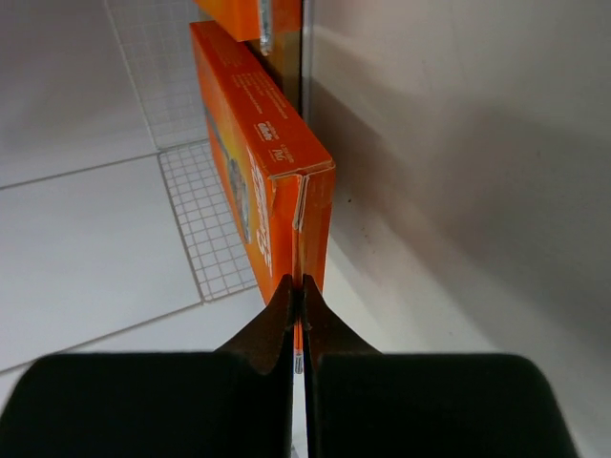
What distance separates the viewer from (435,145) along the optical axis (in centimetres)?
11.6

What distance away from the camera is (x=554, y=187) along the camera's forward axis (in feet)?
0.276

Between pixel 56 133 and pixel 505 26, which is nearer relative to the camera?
pixel 505 26

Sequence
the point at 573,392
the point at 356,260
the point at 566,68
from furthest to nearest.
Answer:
the point at 356,260 > the point at 573,392 > the point at 566,68

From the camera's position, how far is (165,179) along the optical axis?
0.440m

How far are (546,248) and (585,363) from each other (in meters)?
0.029

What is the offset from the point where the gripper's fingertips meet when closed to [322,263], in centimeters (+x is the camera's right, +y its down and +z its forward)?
(1.0, -0.7, 0.8)

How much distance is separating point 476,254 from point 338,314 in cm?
15.4

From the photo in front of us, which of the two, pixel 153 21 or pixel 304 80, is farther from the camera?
pixel 153 21

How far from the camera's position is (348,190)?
0.602 ft

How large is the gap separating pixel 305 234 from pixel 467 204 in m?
0.056

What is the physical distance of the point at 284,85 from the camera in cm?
18.4

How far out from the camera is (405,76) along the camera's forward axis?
120 millimetres

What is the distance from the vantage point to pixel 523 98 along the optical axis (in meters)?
0.085

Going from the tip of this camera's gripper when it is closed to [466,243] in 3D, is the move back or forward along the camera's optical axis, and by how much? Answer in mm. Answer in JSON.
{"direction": "back", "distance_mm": 32}

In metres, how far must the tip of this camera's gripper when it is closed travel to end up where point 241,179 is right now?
0.062

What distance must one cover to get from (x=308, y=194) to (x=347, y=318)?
0.135 m

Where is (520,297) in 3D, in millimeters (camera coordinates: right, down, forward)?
(60, 19, 103)

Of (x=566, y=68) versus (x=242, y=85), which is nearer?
(x=566, y=68)

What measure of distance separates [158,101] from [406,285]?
0.344 metres

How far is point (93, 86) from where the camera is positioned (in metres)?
0.361

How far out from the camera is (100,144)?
0.394 m

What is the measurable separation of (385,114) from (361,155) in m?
0.028

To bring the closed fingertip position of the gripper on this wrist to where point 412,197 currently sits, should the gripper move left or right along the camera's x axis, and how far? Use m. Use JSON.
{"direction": "right", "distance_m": 0.042}

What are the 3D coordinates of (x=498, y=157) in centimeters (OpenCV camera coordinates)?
(5.0, -1.9, 9.6)

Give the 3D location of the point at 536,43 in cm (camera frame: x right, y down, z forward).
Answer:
(4.9, -4.0, 7.8)

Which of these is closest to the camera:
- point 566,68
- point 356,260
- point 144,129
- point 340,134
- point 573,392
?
point 566,68
